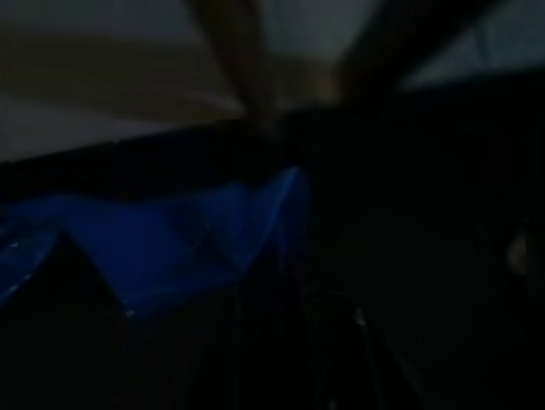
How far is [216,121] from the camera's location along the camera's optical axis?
0.69 meters

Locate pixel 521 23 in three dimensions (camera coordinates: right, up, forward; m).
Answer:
(0.265, 0.194, 0.719)

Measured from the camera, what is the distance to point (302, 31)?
0.70 metres

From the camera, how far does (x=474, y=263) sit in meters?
0.70

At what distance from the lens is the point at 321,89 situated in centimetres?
70.1

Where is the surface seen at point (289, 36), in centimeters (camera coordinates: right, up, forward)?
(1.7, 18.0, 70.2)

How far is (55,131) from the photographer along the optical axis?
68.4 cm

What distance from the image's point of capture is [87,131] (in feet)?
2.25

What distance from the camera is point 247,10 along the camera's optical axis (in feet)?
1.30

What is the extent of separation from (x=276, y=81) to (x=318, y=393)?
636 millimetres

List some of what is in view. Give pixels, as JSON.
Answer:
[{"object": "blue liner", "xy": [105, 270]}]

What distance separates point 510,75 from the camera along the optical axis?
716 mm
